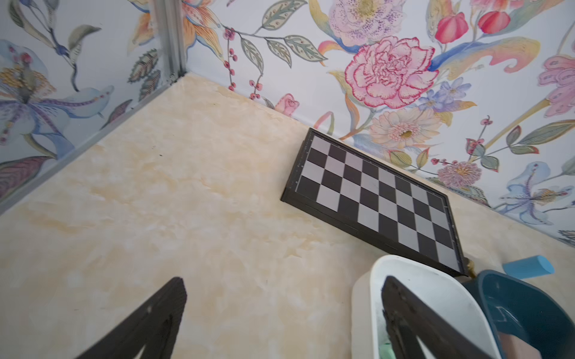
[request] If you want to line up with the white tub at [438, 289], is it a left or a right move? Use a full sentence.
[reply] The white tub at [438, 289] lies to the gripper's right.
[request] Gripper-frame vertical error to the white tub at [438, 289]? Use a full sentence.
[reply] In the end effector's frame, the vertical correction needed to align with the white tub at [438, 289] is 16.8 centimeters down.
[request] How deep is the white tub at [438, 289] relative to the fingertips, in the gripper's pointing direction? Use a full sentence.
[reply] Measured along the approach axis, the fingertips are short of the white tub at [438, 289] by 11.7 centimeters.
